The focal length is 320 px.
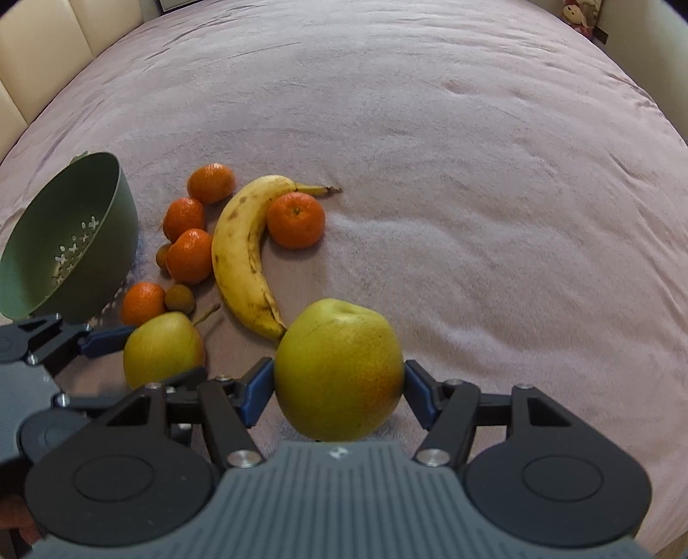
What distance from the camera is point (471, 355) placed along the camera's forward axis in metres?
0.208

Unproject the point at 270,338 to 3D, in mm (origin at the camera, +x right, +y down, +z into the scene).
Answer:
(-50, 34, 221)

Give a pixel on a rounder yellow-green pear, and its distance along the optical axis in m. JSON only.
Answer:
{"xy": [340, 369], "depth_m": 0.112}

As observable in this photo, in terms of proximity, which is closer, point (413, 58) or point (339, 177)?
point (339, 177)

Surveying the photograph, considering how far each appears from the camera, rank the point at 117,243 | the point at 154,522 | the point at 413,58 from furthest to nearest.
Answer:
the point at 413,58 → the point at 117,243 → the point at 154,522

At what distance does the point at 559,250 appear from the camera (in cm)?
23.7

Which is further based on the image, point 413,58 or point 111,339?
point 413,58

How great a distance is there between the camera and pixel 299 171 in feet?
0.983

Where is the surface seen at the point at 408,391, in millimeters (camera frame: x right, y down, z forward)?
(26, 40, 120)

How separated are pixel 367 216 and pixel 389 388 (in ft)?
0.594

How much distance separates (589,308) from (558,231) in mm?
79

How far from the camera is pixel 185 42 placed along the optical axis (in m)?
0.600

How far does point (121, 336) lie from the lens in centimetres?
18.8

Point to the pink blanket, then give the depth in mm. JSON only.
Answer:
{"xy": [473, 171], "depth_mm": 282}

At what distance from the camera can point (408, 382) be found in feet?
0.400

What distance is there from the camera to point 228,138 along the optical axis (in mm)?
342

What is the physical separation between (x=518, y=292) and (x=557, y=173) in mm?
174

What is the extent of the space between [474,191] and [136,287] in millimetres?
307

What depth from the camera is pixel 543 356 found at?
0.202m
